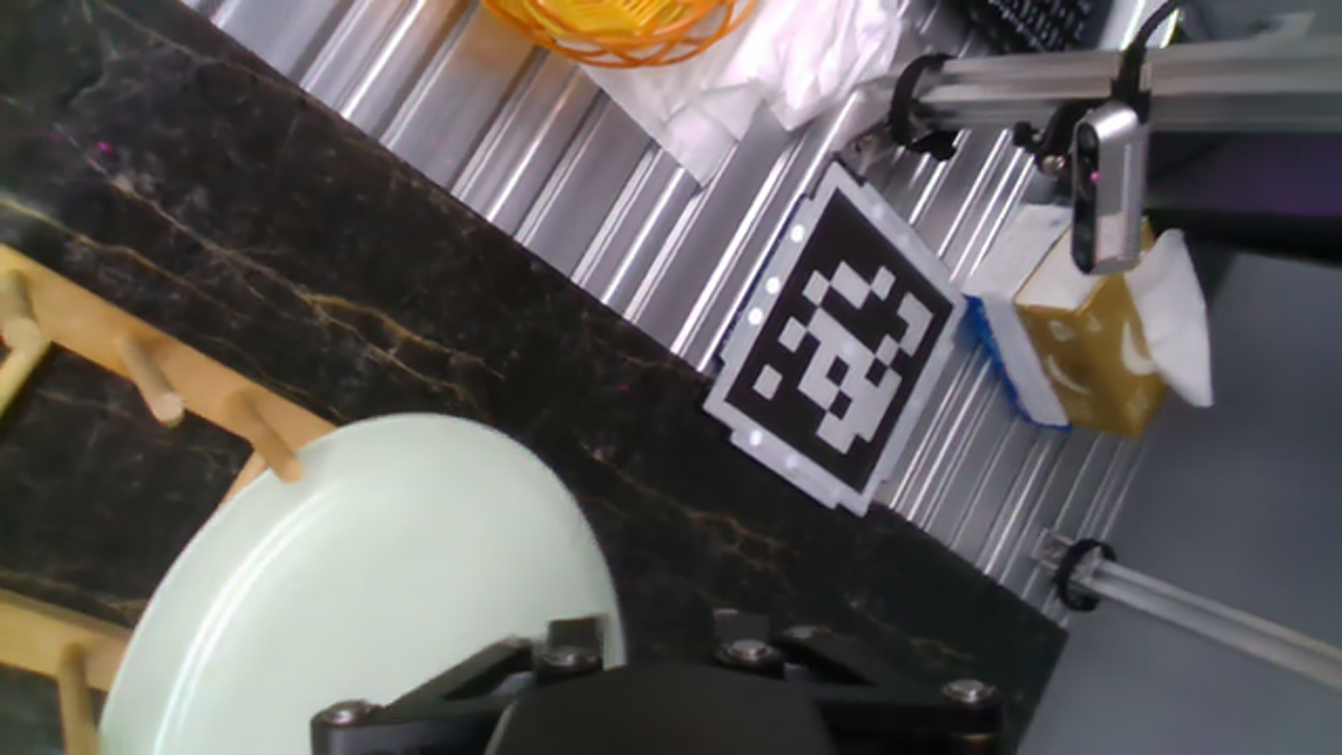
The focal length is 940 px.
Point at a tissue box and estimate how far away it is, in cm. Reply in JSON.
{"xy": [1078, 311], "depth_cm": 61.2}
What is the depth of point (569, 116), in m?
0.47
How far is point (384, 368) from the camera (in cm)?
43.9
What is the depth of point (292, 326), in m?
0.41
